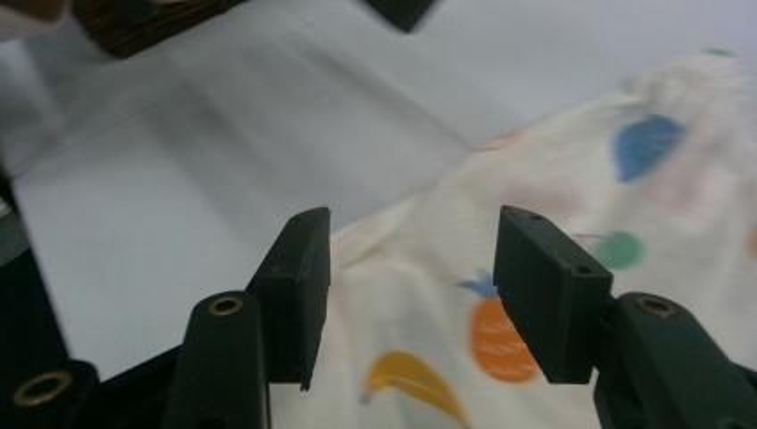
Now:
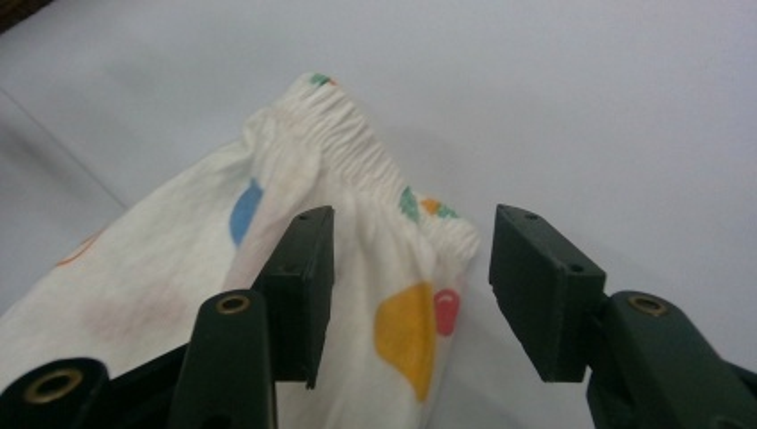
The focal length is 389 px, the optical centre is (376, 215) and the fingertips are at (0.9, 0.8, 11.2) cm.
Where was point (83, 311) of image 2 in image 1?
[506, 186]
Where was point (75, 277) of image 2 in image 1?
[501, 161]
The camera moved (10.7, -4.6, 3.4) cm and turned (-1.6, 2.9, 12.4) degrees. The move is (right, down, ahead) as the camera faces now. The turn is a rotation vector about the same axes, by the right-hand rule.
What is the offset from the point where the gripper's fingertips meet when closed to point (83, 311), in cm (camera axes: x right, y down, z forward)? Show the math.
Same point in image 1: (506, 186)
Lens distortion: small
With the camera's turn undone = (506, 186) rotated by (1.6, -2.9, -12.4) degrees = (475, 151)
Shift in x = 475 - 83 = 392 px
Pixels from centre = 475 - 376 = 99 px
Depth = (focal length · move right - pixels from centre · move ahead) / shift = (389 · 10.7 - 99 · 3.4) / 392 = (4162.3 - 336.6) / 392 = 3825.7 / 392 = 9.8 cm
Right of the camera = (x - centre x) · depth / focal length = (83 - 376) · 9.8 / 389 = -7.4 cm
Down from the camera = (y - centre y) · depth / focal length = (311 - 215) · 9.8 / 389 = 2.4 cm
From the fingertips = (right, down, depth) - fingertips = (-7.4, 2.4, 9.8) - (0.9, 0.8, 11.2) = (-8.3, 1.6, -1.4) cm
Would closing now pinch that exact spot? no
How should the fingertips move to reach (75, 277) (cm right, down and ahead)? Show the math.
Same point in image 1: (501, 161)
Lens distortion: small
With the camera's turn undone = (501, 161) rotated by (1.6, -2.9, -12.4) degrees = (465, 127)
Shift in x = 465 - 75 = 390 px
Pixels from centre = 465 - 376 = 89 px
Depth = (focal length · move right - pixels from centre · move ahead) / shift = (389 · 10.7 - 89 · 3.4) / 390 = (4162.3 - 302.6) / 390 = 3859.7 / 390 = 9.9 cm
Right of the camera = (x - centre x) · depth / focal length = (75 - 376) · 9.9 / 389 = -7.7 cm
Down from the camera = (y - centre y) · depth / focal length = (277 - 215) · 9.9 / 389 = 1.6 cm
From the fingertips = (right, down, depth) - fingertips = (-7.7, 1.6, 9.9) - (0.9, 0.8, 11.2) = (-8.6, 0.8, -1.3) cm
Would closing now pinch that exact spot? no
